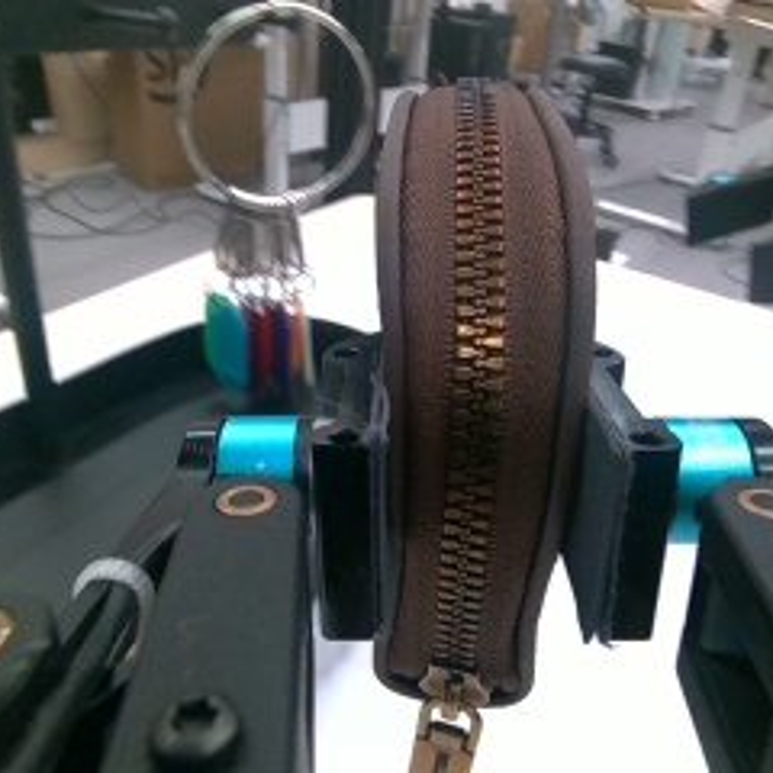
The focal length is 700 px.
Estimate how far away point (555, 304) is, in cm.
8.2
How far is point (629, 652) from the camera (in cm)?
25.6
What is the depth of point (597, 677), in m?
0.245
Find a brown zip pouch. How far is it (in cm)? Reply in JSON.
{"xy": [481, 372], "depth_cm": 8.2}
